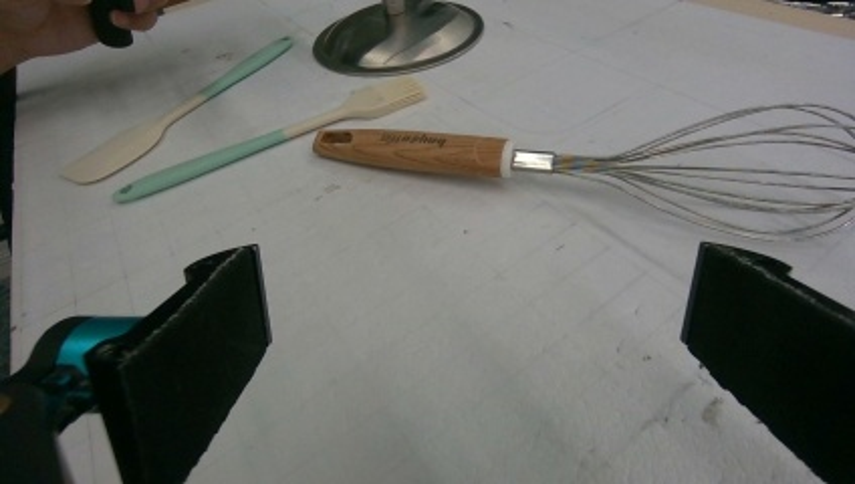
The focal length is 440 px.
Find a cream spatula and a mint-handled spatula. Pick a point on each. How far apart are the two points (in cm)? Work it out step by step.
Cream spatula: at (378, 99), depth ~ 29.3 cm
Mint-handled spatula: at (130, 146), depth ~ 30.0 cm
Offset across the image ~ 17.5 cm
Depth offset = 30.0 - 29.3 = 0.7 cm
Distance = sqrt(offset across the image**2 + depth offset**2) = sqrt(17.5**2 + 0.7**2) = 17.5 cm
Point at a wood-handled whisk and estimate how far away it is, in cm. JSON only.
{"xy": [775, 196], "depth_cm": 20.3}
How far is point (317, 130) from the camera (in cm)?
28.9
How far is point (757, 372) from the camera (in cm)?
6.9
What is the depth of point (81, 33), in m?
0.342
